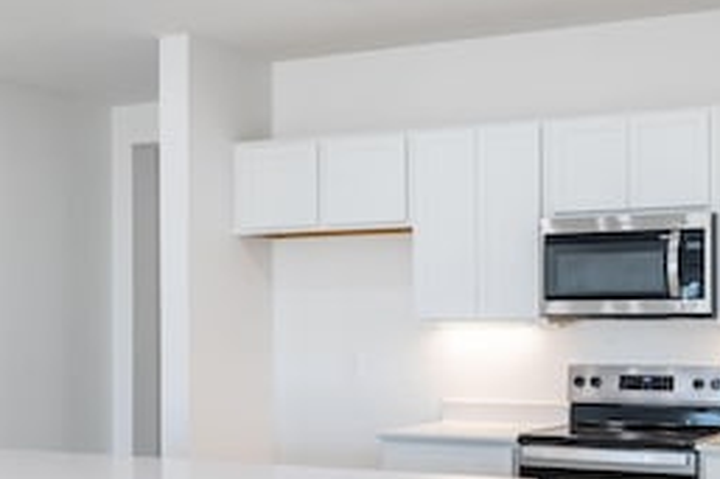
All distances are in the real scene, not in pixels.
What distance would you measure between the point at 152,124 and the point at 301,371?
207 centimetres

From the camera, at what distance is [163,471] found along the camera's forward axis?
3450 millimetres

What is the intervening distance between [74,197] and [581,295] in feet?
11.4

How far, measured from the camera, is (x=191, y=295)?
535cm

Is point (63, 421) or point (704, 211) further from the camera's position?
point (63, 421)

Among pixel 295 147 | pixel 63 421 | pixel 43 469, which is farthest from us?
pixel 63 421

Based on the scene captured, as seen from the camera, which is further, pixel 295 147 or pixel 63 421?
pixel 63 421

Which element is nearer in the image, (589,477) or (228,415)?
(589,477)

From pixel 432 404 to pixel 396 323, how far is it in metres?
0.43

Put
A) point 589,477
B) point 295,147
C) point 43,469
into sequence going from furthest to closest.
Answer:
point 295,147 → point 589,477 → point 43,469

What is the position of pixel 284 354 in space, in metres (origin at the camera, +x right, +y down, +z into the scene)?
(-0.36, 0.57, 5.80)

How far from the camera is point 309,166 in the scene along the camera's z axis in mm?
5364

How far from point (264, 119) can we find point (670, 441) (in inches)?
104

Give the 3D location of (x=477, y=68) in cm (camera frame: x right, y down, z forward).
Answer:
(54, -78, 536)

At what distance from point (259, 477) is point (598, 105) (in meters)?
2.53

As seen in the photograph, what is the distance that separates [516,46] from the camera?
17.3ft

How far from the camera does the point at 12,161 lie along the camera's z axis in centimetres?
660

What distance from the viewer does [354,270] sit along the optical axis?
5616 mm

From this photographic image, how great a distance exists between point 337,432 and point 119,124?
8.52 ft

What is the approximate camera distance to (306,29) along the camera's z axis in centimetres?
525

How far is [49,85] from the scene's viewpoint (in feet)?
21.8

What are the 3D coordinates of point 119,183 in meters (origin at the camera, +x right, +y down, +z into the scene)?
(-1.40, -0.32, 7.17)

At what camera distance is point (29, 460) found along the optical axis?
3759 millimetres
